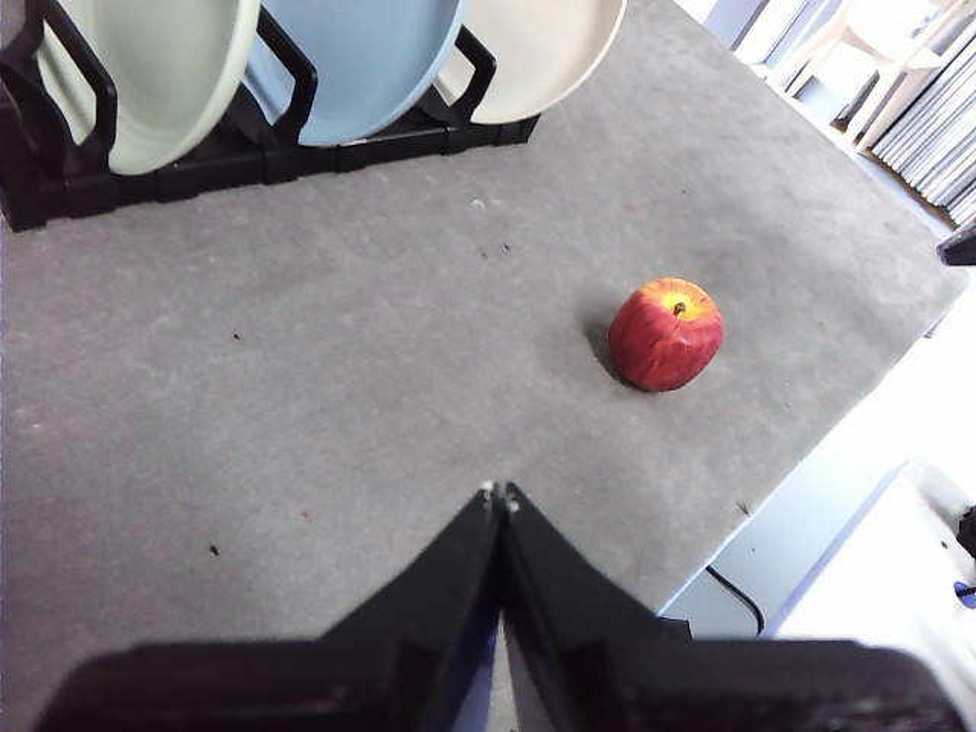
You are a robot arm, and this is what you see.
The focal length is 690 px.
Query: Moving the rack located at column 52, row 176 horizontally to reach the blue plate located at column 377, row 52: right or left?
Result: right
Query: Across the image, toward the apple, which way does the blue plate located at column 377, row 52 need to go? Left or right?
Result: right
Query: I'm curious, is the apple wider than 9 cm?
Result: no
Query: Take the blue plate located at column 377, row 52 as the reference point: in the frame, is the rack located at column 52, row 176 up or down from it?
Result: down
